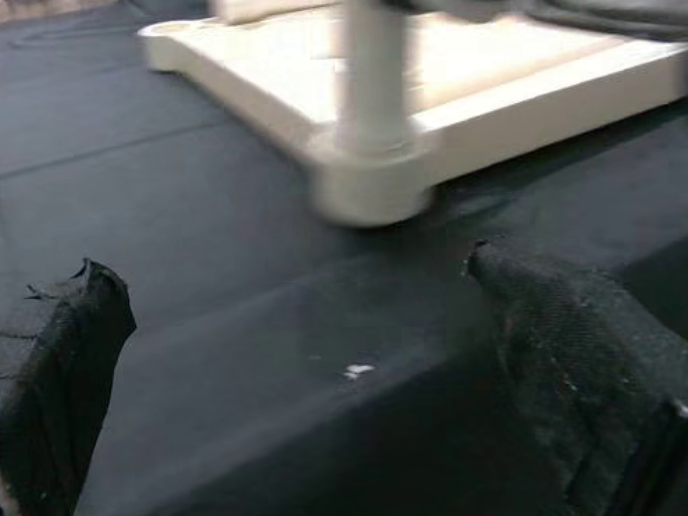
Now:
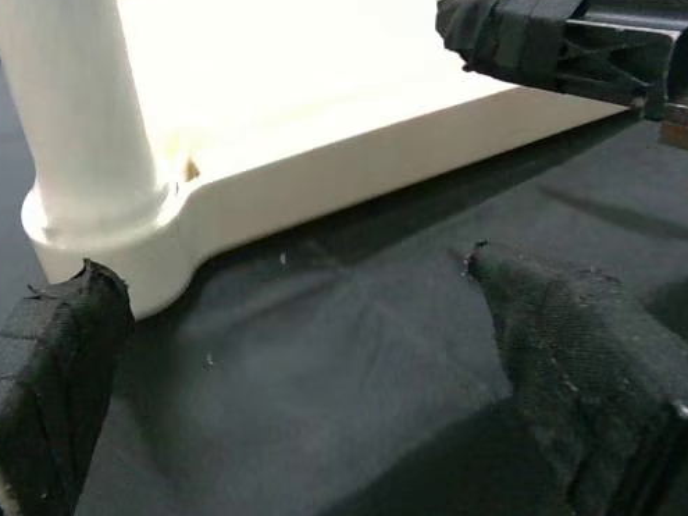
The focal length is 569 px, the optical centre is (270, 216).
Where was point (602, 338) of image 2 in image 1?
on the gripper
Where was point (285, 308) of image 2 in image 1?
[475, 214]
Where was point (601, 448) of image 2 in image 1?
on the gripper
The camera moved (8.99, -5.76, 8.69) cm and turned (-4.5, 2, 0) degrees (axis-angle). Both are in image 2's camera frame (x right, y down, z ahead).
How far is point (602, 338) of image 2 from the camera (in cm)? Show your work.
Same point in image 1: it moves with the camera, so can't triangulate
Depth by eye ≈ 6.9 cm
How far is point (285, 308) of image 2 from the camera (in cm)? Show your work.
Same point in image 1: (475, 214)
Lens distortion: small
Corrected for the turn = (475, 214) rotated by (4.5, -2, 0) degrees = (453, 169)
Disparity in x = 453 - 285 = 168 px
Pixels from centre = 453 - 270 = 183 px
Depth = (focal length × move right - pixels from centre × move ahead) / disparity = (569 × 8.99 - 183 × 8.69) / 168 = (5115.31 - 1590.27) / 168 = 3525.04 / 168 = 21.0 cm
